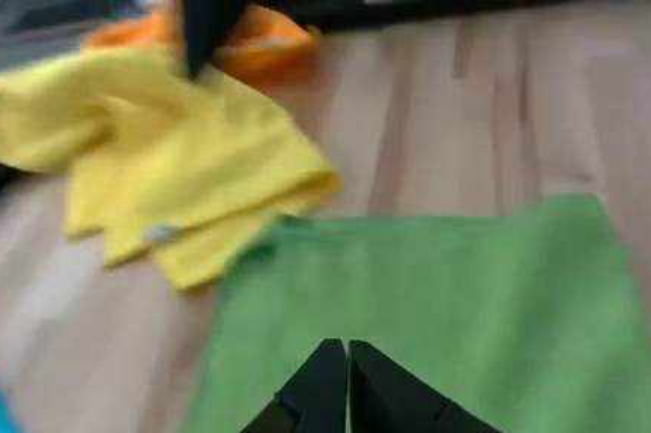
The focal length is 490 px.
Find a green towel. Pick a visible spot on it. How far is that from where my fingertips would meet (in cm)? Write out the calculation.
Where the fingertips would meet: pixel (345, 359), depth ≈ 11.0 cm
Green towel: pixel (492, 299), depth ≈ 23.7 cm
Forward = object depth - fingertip depth = 23.7 - 11.0 = 12.7 cm
Right of the fingertips ≈ 8.4 cm
Down from the fingertips ≈ -0.7 cm
Distance = √(forward² + right² + down²) = √(12.7² + 8.4² + (-0.7)²) = 15.2 cm
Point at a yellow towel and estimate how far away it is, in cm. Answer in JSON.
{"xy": [187, 157], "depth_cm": 35.0}
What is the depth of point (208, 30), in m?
0.198
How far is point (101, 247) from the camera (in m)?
0.340
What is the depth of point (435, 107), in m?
0.343
